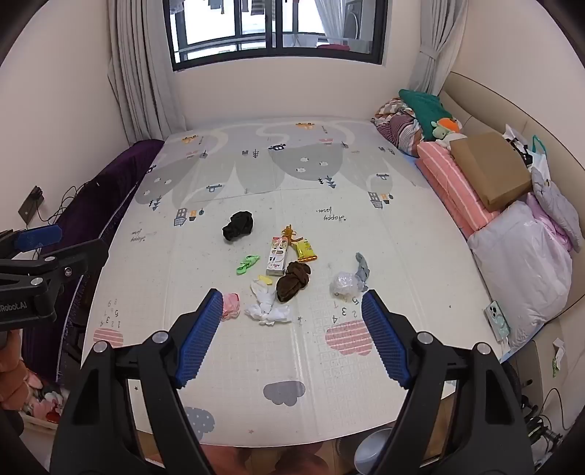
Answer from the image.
The spot at 303,91 has a depth from the camera of 135 cm.
The spot at 346,137 lies at a distance from the spot at 409,166 of about 43 cm.
The real-world distance between the spot at 208,145 and the spot at 303,91 is approximately 76 cm.
